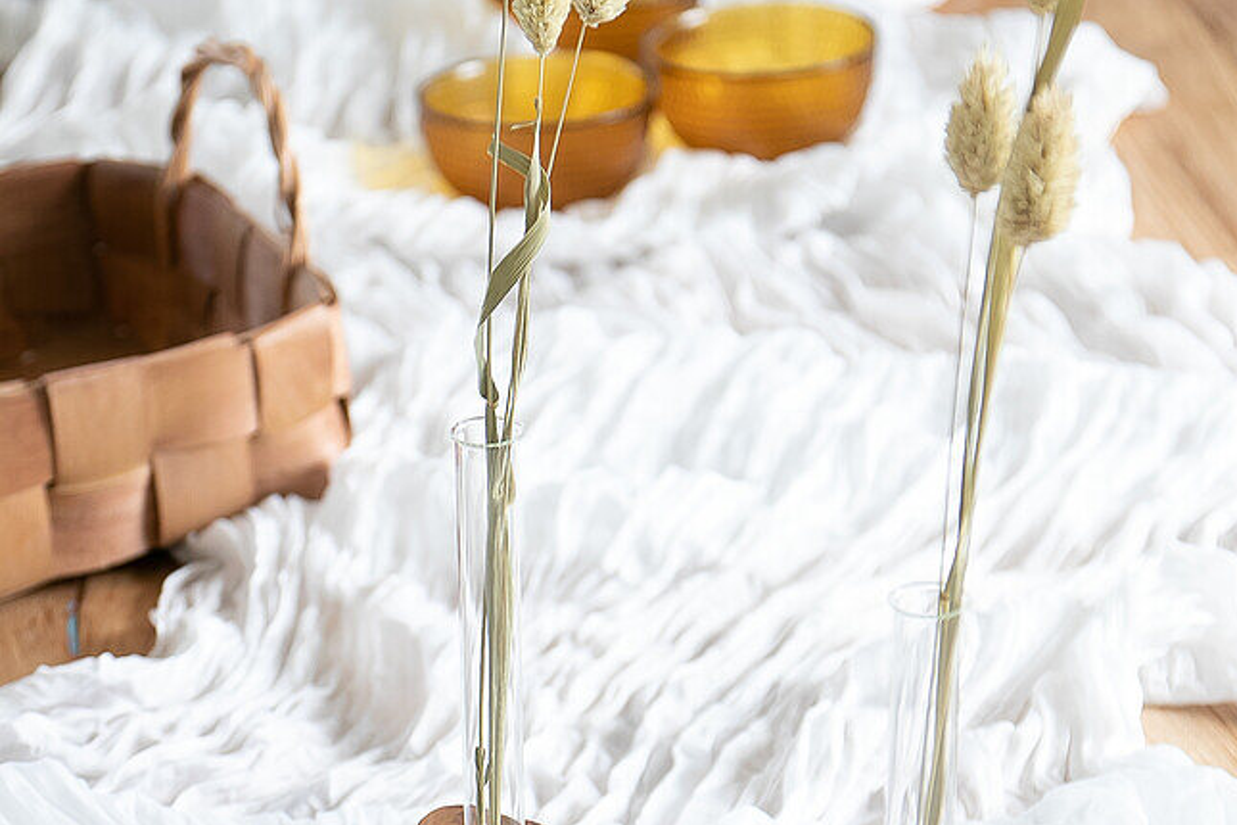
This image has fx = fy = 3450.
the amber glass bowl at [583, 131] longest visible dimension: 0.09m
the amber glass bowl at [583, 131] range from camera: 1.36m
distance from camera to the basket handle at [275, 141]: 1.18m
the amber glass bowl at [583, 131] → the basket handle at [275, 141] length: 0.21m
